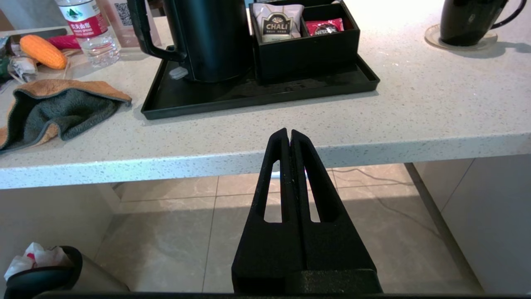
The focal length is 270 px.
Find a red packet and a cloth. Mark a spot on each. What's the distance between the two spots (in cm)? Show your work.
Red packet: at (320, 27), depth ≈ 48.1 cm
Cloth: at (59, 107), depth ≈ 41.5 cm
Gap across the image ≈ 44.0 cm
Depth gap = 48.1 − 41.5 = 6.6 cm
Straight-line distance = √(gap across the image² + depth gap²) = √(44.0² + 6.6²) = 44.5 cm
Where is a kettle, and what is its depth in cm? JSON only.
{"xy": [209, 26], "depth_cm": 41.3}
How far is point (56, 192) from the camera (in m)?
1.083
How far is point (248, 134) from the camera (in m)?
0.369
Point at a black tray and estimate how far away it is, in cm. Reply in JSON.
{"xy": [177, 98], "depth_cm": 44.6}
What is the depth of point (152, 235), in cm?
130.3
